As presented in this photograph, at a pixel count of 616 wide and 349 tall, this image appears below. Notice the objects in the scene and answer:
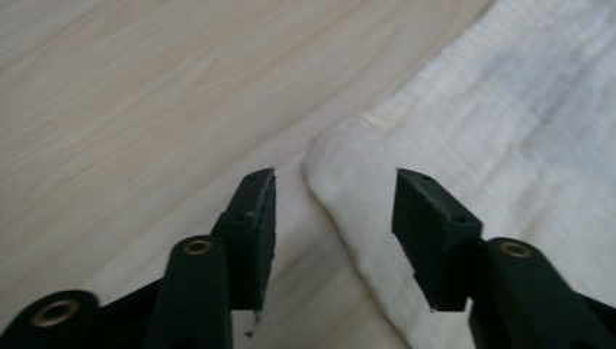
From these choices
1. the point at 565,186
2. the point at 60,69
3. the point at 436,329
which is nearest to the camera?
the point at 436,329

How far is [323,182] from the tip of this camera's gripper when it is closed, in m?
0.030

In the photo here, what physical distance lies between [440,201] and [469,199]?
0.071m

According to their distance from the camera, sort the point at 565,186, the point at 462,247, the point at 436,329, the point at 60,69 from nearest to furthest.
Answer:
1. the point at 462,247
2. the point at 436,329
3. the point at 565,186
4. the point at 60,69

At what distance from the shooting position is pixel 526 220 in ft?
0.443

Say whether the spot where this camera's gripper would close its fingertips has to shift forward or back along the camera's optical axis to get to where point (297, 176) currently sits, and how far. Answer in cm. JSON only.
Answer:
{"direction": "forward", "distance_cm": 3.1}

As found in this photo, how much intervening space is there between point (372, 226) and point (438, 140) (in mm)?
55

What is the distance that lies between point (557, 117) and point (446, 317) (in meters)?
0.115

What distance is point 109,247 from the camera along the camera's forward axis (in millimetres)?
133

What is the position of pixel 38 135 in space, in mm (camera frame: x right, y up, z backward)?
(-135, 19, -156)

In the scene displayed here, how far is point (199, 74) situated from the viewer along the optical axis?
169mm

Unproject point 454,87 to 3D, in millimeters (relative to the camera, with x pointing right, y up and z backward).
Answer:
(76, 45, -164)

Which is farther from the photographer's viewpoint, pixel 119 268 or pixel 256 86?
pixel 256 86

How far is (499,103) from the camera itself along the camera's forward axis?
15.9 cm

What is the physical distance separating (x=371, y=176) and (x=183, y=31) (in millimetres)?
137

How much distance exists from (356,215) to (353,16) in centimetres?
12.1

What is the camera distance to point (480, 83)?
6.48 inches

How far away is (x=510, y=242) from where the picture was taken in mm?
70

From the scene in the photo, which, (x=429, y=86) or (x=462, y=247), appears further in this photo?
(x=429, y=86)

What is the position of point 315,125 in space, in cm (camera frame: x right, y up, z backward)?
(0.4, 2.4, -15.5)

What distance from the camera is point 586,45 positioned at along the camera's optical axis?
0.571ft

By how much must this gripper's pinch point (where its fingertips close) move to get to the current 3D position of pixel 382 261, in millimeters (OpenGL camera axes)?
(21, -28, -15)

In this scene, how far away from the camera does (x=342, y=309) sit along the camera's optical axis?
0.401ft

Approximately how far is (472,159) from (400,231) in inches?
2.94

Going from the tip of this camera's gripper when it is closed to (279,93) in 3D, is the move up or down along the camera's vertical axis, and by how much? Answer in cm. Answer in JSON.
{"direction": "up", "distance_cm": 4.9}

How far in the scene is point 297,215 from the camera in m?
0.137

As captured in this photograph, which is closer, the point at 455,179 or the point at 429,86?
the point at 455,179
